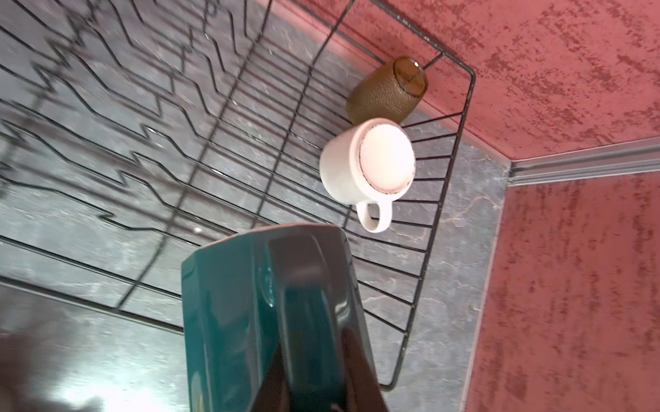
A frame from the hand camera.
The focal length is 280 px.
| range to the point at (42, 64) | 25.5 cm |
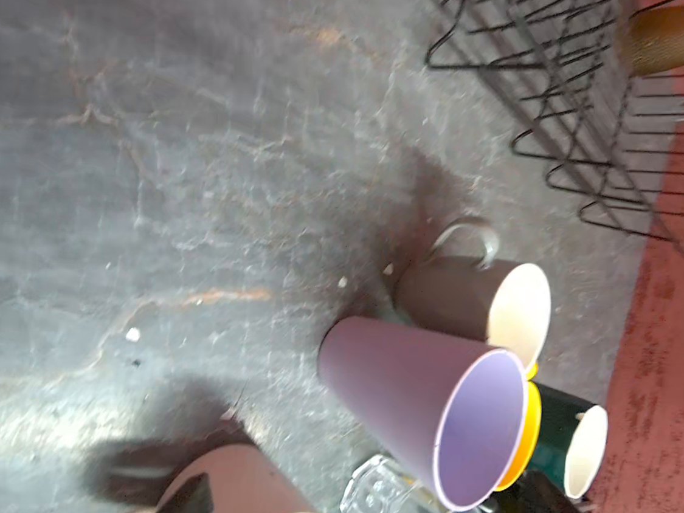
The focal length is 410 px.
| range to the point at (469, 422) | 26.7 cm |
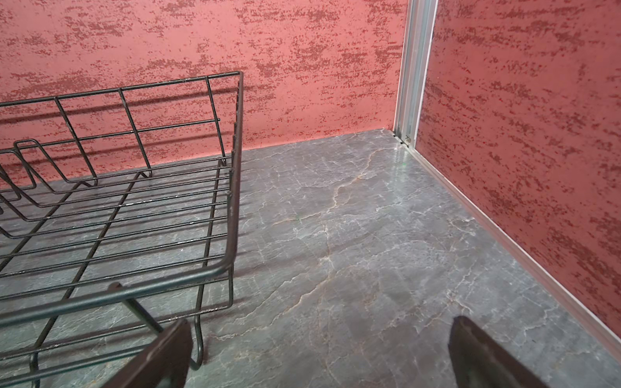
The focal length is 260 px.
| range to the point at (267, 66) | 41.1 cm |
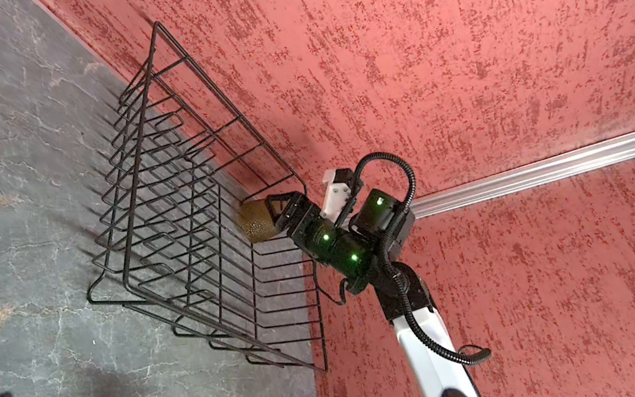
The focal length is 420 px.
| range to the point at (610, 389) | 84.3 cm |
